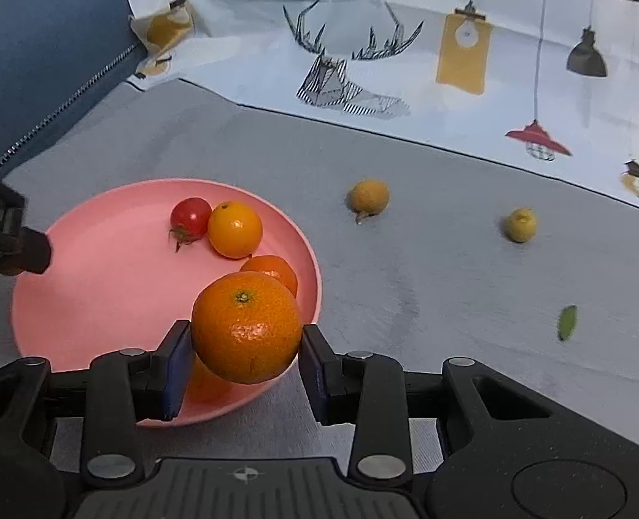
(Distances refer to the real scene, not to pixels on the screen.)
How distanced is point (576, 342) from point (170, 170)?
35.8 centimetres

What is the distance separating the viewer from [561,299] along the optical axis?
32.1 centimetres

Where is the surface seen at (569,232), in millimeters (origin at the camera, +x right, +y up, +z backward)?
(228, 20, -371)

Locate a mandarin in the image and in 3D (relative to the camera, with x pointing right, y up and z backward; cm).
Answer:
(247, 327), at (-1.9, -1.9, -12.3)

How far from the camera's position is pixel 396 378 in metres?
0.091

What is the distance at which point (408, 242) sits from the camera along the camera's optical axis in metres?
0.353

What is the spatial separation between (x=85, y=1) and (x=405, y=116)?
1.232 ft

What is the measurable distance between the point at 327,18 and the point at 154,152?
11.83 inches

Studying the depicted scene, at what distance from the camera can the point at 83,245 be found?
30.2cm

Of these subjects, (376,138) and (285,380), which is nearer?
(285,380)

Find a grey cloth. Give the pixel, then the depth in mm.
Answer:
[436, 306], 312 mm

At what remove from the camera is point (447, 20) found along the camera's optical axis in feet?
1.636

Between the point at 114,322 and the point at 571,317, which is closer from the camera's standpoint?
the point at 114,322

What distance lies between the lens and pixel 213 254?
31.7cm

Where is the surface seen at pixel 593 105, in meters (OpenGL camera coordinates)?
(0.353, 0.180, -0.481)

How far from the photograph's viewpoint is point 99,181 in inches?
13.86

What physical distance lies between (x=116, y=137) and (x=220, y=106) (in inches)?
4.69

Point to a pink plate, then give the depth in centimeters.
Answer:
(105, 281), 29.1 centimeters

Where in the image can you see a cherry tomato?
[191,217]

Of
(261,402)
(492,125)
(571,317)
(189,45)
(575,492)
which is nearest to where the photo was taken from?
(575,492)

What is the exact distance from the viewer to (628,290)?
329 millimetres
